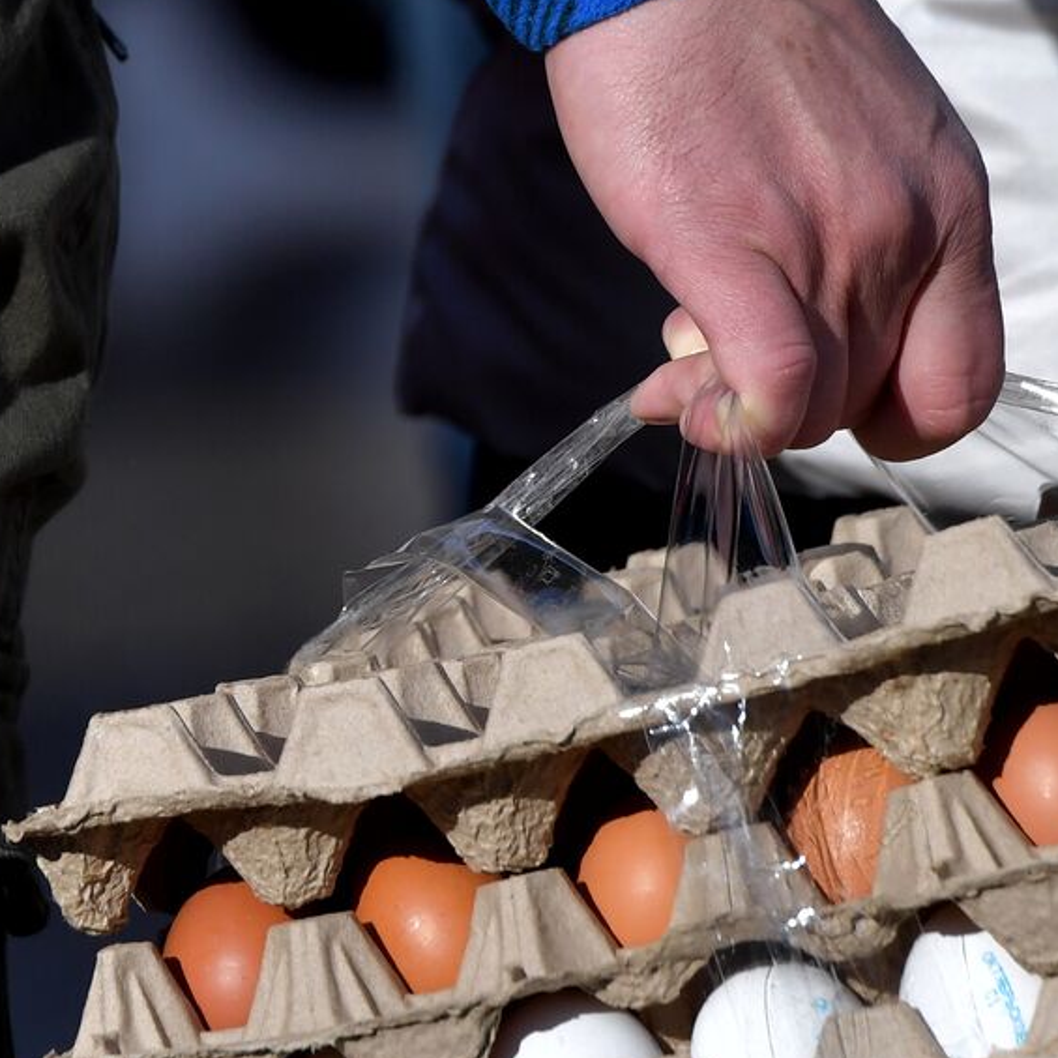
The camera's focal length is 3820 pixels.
**I'd like the distance from the camera to point (718, 727). Report lengths in centimeters. Number only.**
77.8

**Give the depth of point (661, 980) relative to the camera. Report lengths in centimeters. Number only.**
78.9

**Depth reading at the stacked egg carton located at (946, 839)? Report lengths in centimeters. Number only.**
77.4

**Now find how far the brown egg located at (843, 821) is from the cardboard egg tray located at (851, 665). Report lengths in centimeters. Number only.**
4.5

**Tell me how far into the scene the brown egg located at (843, 821) sits, measured from the camera. Report lengths in centimeters. Number only.**
79.6

**What's the spatial distance between point (667, 176) and the stacked egg carton located at (946, 839)? Report lengths in centimeters. Number only.**
14.9

**Estimate depth: the cardboard egg tray located at (851, 665). Report lengths in centimeters. Number only.**
76.5

